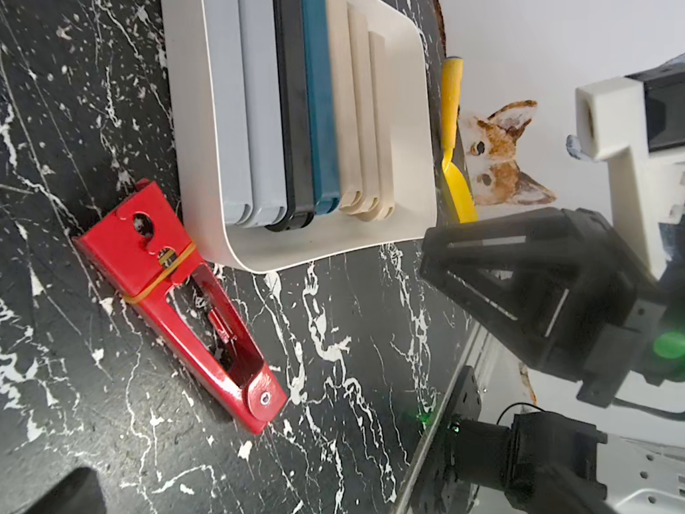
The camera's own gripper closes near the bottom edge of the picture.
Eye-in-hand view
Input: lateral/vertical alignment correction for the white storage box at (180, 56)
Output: Left 0.072 meters / up 0.063 meters.
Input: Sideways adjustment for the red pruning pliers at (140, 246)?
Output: Left 0.082 meters.
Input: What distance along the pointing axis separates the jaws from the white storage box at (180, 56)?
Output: 0.184 meters.
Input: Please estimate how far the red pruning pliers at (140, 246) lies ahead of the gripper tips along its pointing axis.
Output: 0.120 meters.
